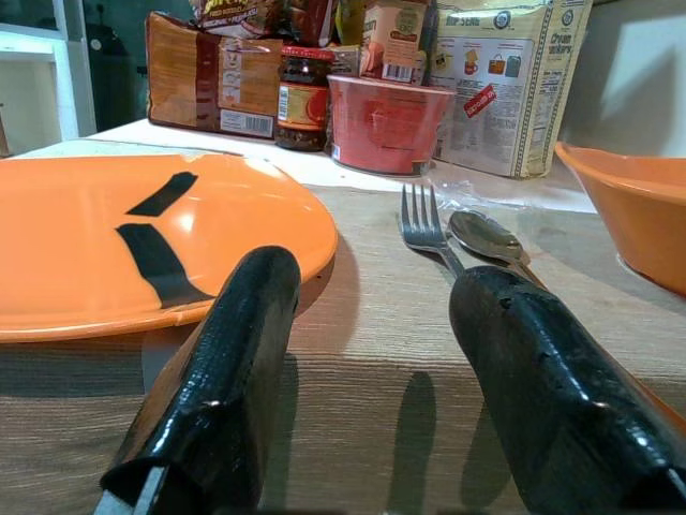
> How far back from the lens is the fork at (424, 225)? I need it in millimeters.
258
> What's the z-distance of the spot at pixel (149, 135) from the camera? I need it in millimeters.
486
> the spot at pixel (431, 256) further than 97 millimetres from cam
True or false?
True
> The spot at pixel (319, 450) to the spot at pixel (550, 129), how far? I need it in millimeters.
467
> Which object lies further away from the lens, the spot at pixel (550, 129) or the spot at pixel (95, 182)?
spot at pixel (550, 129)
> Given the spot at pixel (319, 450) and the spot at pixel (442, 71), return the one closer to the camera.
spot at pixel (319, 450)
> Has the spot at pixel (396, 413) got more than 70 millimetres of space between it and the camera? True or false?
True
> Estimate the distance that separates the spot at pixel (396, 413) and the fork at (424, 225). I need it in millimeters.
127
